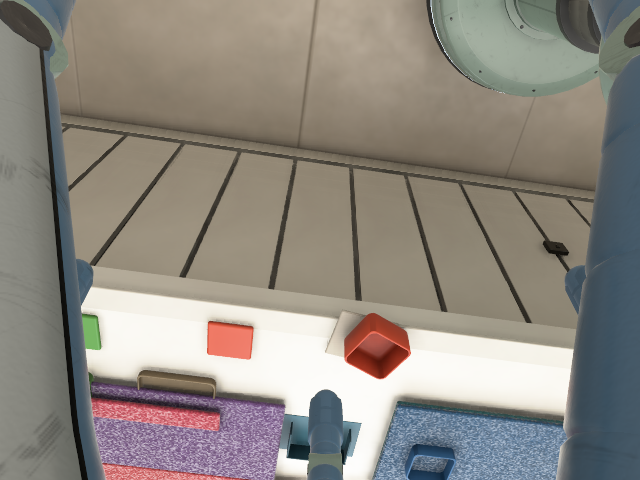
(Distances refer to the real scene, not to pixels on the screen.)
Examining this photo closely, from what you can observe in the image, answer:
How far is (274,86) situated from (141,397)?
2.805 ft

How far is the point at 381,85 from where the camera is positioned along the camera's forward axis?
130.1cm

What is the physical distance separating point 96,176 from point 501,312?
2.889ft

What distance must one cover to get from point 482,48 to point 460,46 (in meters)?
0.04

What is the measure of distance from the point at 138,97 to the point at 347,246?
0.76 meters

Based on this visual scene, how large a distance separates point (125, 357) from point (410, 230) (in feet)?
2.05

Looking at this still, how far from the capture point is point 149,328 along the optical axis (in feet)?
2.38

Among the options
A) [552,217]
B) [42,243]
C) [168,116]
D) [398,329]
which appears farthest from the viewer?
[168,116]

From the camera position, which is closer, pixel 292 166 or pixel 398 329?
pixel 398 329

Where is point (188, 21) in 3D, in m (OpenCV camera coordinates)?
(-0.326, -0.542, 1.235)

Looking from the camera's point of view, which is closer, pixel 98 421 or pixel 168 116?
pixel 98 421

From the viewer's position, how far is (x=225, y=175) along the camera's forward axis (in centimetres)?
118.9

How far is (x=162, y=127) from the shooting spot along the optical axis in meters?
1.38

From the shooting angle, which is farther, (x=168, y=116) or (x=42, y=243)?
(x=168, y=116)

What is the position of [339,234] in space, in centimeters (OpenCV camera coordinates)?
(4.0, -1.1, 102.8)

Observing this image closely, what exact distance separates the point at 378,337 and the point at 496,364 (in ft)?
0.62

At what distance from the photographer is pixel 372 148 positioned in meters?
1.39

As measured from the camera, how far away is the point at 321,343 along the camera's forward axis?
73.1cm

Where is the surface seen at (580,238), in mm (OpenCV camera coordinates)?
(612, -4, 1170)

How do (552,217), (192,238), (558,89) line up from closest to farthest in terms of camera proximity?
1. (192,238)
2. (558,89)
3. (552,217)

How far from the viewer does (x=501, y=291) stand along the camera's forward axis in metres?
0.93

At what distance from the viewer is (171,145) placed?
1.30 meters

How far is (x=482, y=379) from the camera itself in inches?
29.90
